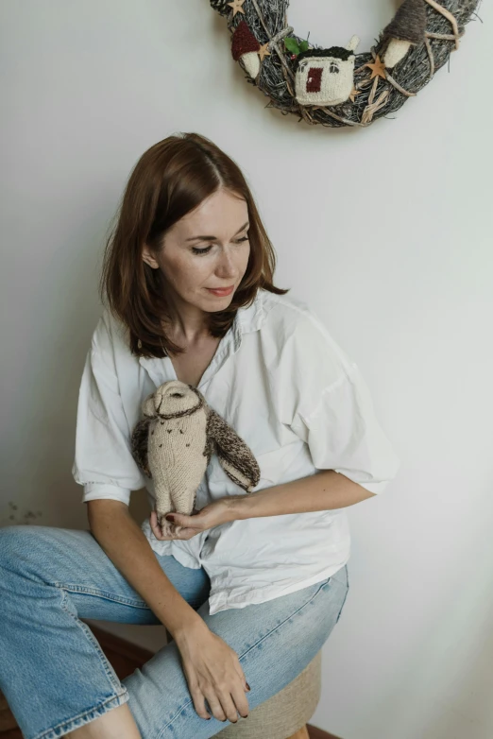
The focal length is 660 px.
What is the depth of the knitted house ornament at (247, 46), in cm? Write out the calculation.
Opposite edges: (241, 20), (254, 79)
Physical size ≈ 9.6 cm
Size in pixels = √((254 - 241)² + (79 - 20)²) = 60 px
Distance from the camera = focal length · physical size / size in pixels = 660 · 9.6 / 60 = 105.6 cm
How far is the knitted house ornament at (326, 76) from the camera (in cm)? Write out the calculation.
Opposite edges: (357, 37), (299, 104)
Physical size ≈ 13.3 cm
Size in pixels = √((357 - 299)² + (104 - 37)²) = 89 px
Distance from the camera = focal length · physical size / size in pixels = 660 · 13.3 / 89 = 98.6 cm
